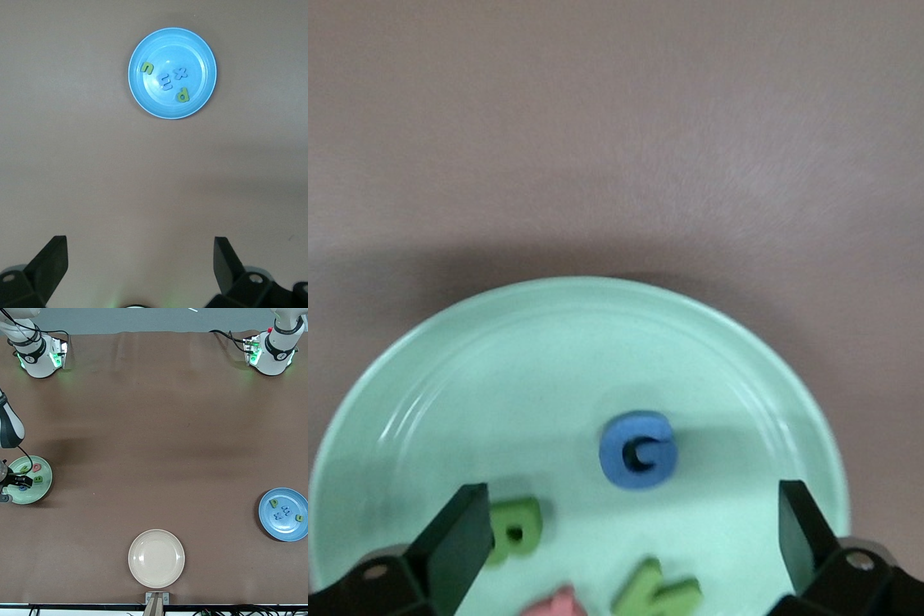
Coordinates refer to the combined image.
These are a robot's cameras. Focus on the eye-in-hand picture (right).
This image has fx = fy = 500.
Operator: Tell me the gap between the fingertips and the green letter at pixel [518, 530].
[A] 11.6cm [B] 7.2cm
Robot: B
